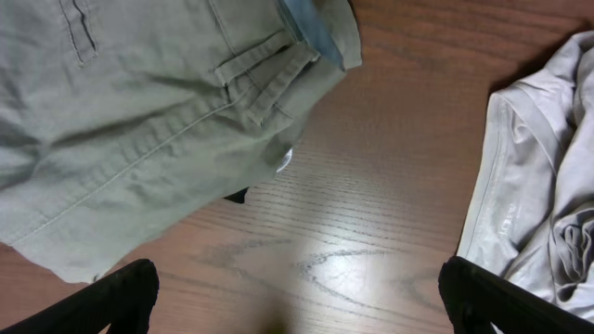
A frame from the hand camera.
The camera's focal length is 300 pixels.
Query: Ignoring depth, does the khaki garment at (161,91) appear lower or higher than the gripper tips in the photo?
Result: higher
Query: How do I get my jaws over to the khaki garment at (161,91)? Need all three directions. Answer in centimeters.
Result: left by 8; up by 4; forward by 10
